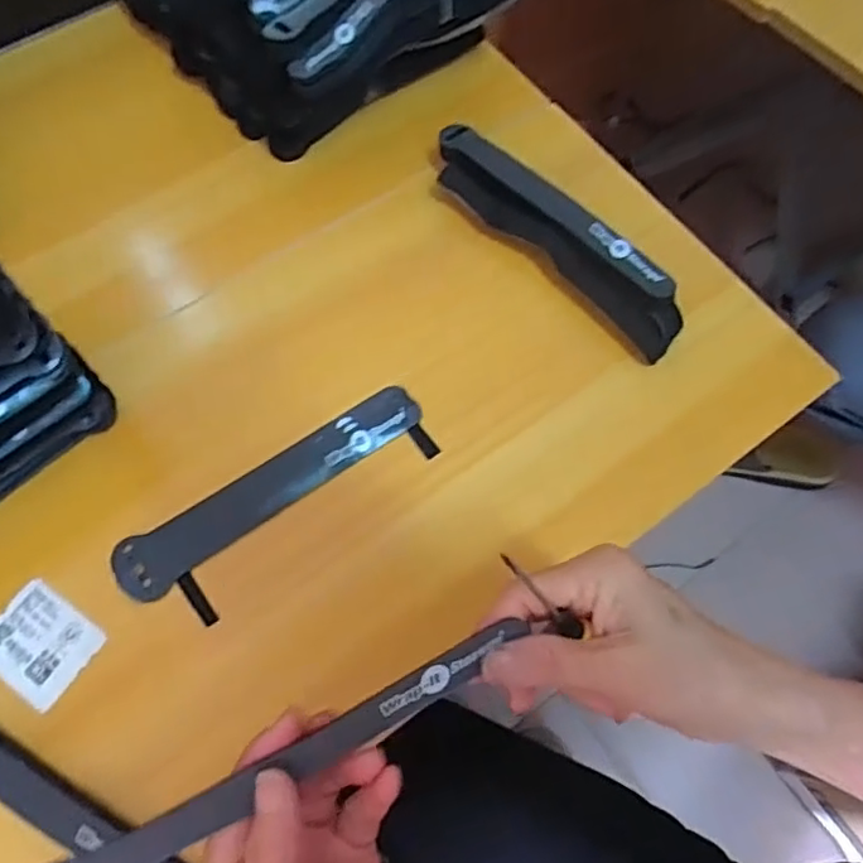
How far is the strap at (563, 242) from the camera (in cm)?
47.0
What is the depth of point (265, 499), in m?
0.42
